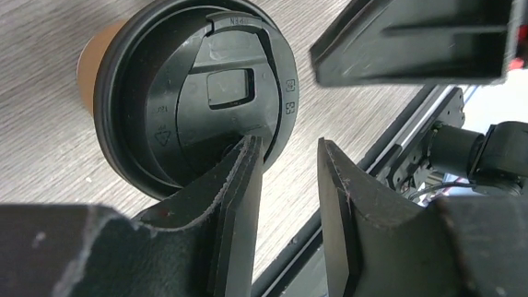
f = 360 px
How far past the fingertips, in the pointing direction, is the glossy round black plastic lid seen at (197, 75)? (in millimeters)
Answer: 6
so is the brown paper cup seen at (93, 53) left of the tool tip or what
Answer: yes
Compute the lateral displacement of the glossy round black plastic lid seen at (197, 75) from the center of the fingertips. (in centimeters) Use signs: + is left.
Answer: +3.1
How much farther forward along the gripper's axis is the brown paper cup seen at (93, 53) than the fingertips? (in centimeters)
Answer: 5.5
